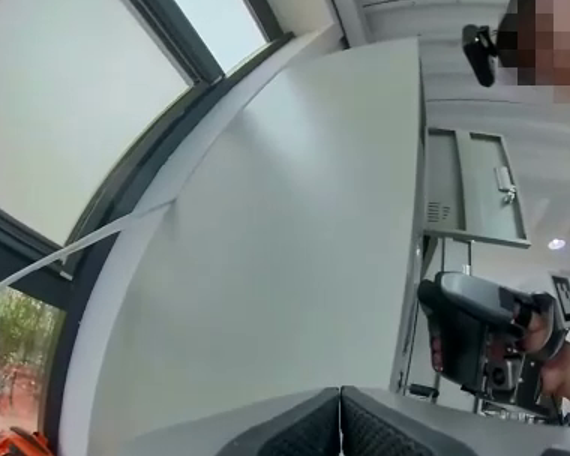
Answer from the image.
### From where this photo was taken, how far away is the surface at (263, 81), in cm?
approx. 70.8 centimeters

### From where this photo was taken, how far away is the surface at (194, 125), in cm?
approx. 76.6 centimeters

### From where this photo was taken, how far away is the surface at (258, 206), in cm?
approx. 27.7 centimeters

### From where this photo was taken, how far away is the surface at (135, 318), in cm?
approx. 29.3 centimeters

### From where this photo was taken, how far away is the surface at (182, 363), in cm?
approx. 19.9 centimeters

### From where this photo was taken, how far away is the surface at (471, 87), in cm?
approx. 119.5 centimeters

